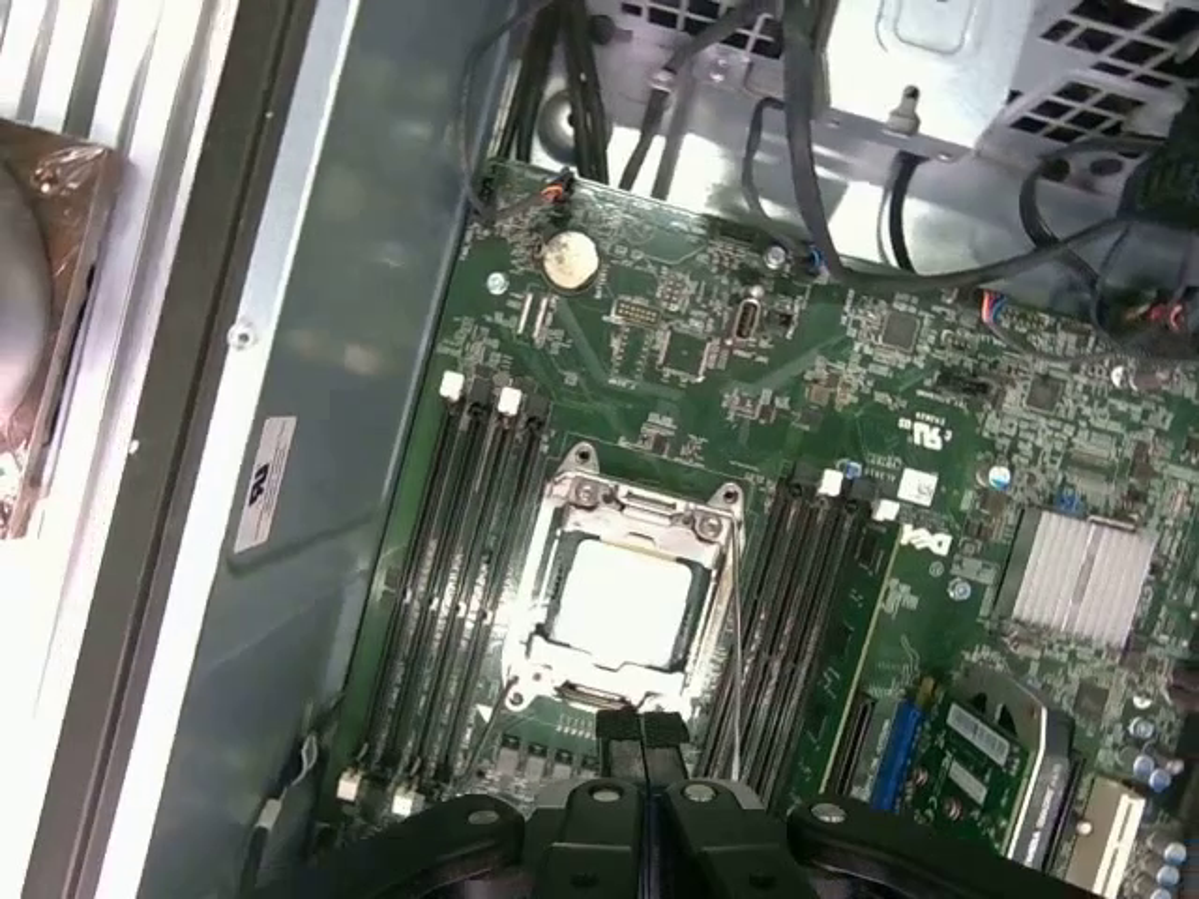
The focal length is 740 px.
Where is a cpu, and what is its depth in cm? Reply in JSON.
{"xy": [619, 605], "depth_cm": 27.0}
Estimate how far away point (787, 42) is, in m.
0.20
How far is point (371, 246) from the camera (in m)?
0.19
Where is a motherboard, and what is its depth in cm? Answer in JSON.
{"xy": [900, 373], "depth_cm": 27.4}
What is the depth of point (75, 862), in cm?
12.7
